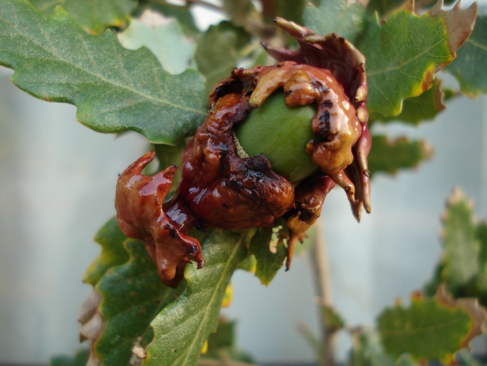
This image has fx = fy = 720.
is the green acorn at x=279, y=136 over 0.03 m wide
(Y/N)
N
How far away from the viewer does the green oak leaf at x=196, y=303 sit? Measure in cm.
12 cm
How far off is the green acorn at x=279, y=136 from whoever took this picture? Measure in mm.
110 mm
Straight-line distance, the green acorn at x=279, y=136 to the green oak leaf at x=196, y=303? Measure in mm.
31 mm
